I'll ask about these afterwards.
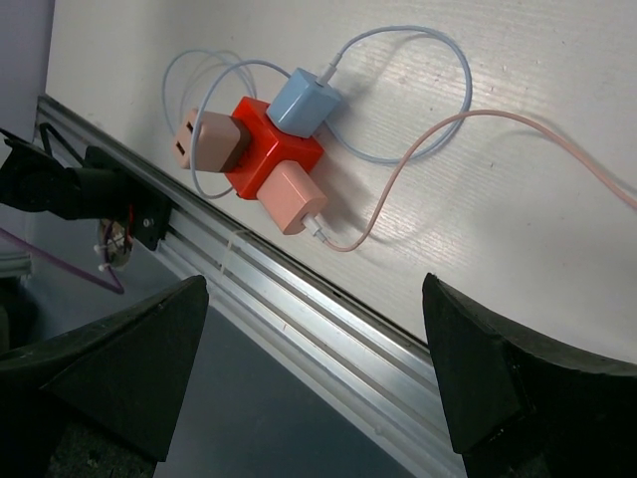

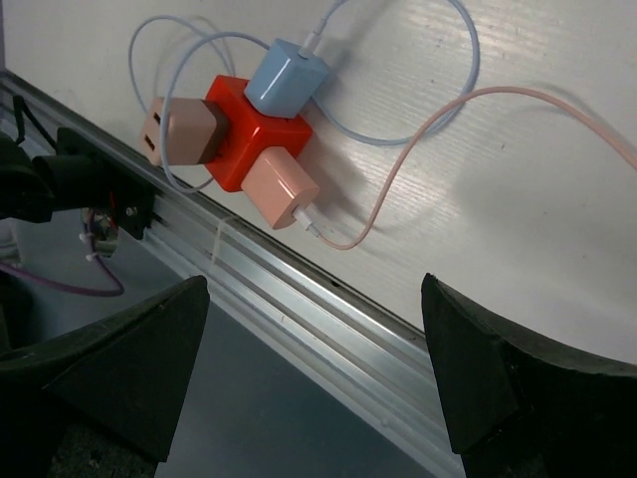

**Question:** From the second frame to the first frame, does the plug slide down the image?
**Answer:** no

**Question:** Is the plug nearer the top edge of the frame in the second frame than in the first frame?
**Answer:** no

